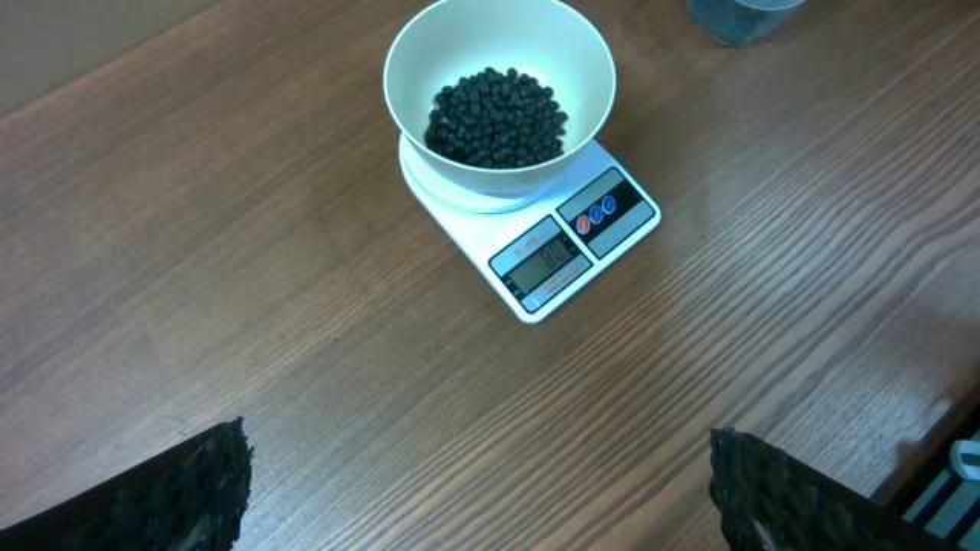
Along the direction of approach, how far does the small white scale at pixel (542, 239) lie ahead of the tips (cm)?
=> Approximately 30.0 centimeters
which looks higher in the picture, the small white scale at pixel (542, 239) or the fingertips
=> The small white scale at pixel (542, 239)
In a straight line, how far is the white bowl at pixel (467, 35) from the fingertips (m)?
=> Approximately 0.382 meters
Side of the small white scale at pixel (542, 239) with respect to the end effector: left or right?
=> Right
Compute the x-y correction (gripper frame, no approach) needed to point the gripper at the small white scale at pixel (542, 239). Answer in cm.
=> Right: 4.2 centimeters and down: 7.6 centimeters
